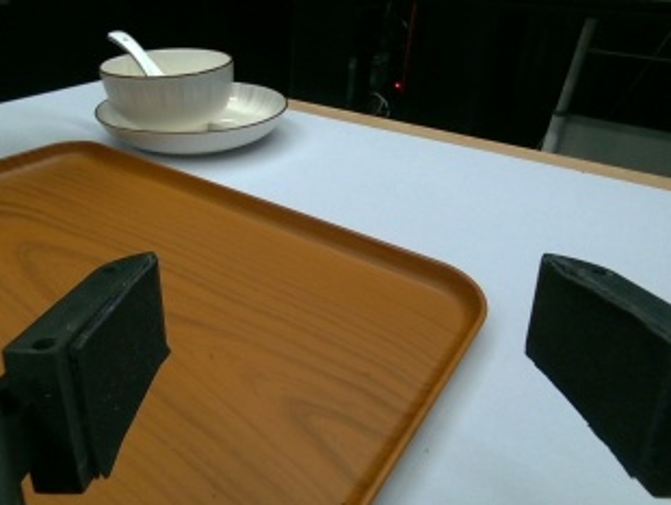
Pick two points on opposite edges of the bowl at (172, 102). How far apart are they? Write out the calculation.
True size ≈ 10.4 cm
Edges: (104, 89), (230, 89)
Size in the image = 230 - 104 = 126 px
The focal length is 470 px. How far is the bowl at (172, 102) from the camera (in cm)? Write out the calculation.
Depth = focal length * true size / size in the image = 470 * 10.4 / 126 = 38.8 cm
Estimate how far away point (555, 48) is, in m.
1.522
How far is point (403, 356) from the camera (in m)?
0.212
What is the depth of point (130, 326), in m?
0.083
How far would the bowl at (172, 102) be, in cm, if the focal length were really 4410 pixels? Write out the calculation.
Depth = focal length * true size / size in the image = 4410 * 10.4 / 126 = 364.0 cm
